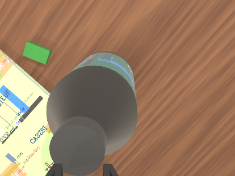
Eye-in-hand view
> Tell me the distance from the viewpoint to the bottle at column 97, row 102. Roughly is fine.
about 16 cm
> Compare the surface at column 213, row 140 with the surface at column 93, row 116: which one is closer to the camera?
the surface at column 93, row 116
> Does the block at column 37, row 52 fall at a range of less than 10 cm from the camera?
no
> depth check: the surface at column 133, row 169 vs the surface at column 59, row 117, which is farther
the surface at column 133, row 169
